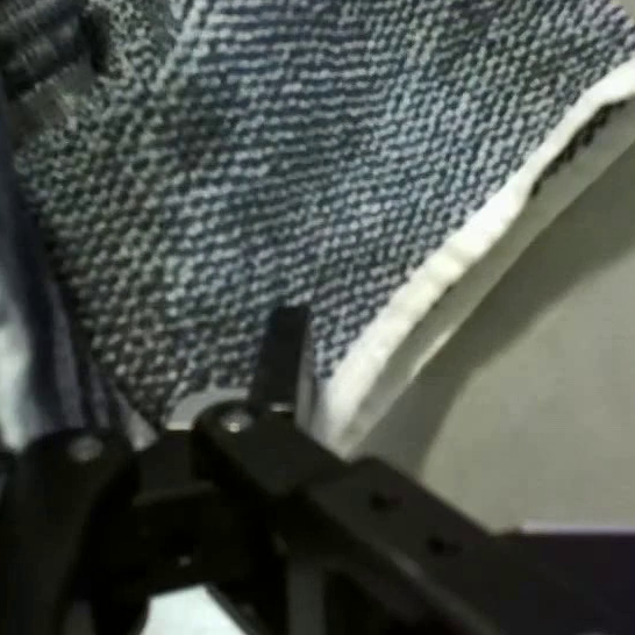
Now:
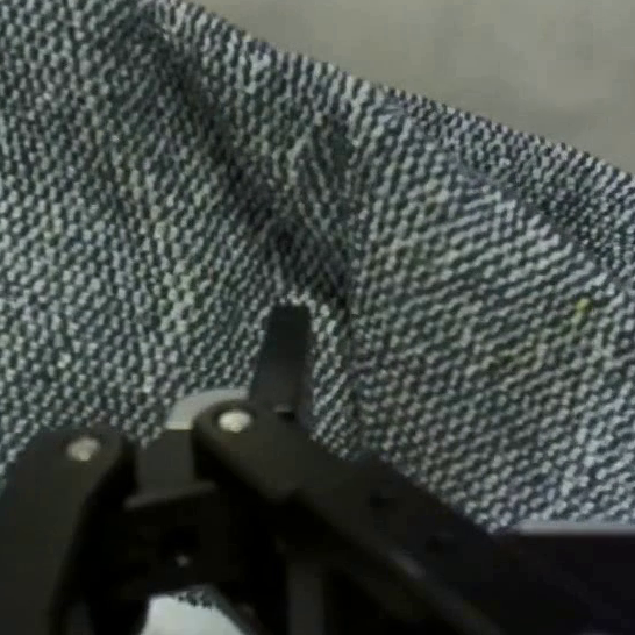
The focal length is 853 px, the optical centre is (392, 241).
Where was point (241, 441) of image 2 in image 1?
on the gripper
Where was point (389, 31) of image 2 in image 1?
out of view
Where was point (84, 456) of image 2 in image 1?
on the gripper
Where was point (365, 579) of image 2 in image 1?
on the gripper
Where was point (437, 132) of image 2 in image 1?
out of view
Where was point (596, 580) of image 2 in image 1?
on the gripper
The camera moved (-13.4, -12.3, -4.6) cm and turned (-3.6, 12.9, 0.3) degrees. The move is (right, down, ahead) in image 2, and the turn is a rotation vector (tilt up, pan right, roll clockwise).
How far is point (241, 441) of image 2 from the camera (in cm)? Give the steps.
Same point in image 1: it moves with the camera, so can't triangulate
Depth ≈ 11.1 cm
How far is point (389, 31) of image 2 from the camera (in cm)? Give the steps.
Same point in image 1: out of view, so can't triangulate
Depth ≈ 23.9 cm
